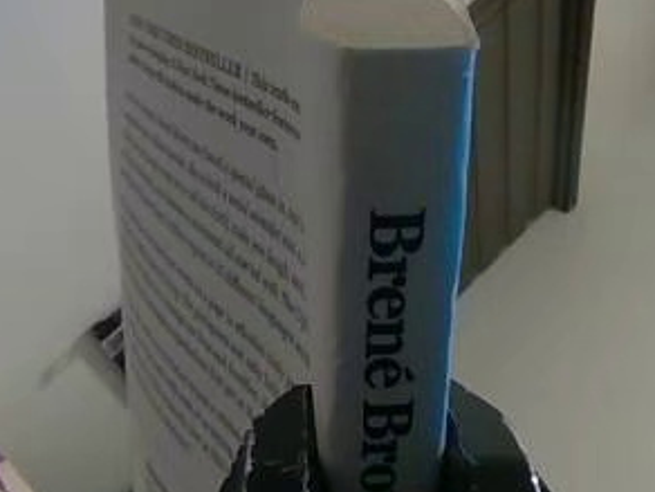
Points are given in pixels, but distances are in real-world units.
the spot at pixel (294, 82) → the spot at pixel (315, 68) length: 0.3 centimeters
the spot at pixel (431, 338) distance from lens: 7.9 centimeters
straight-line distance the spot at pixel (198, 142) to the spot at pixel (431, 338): 6.7 centimeters
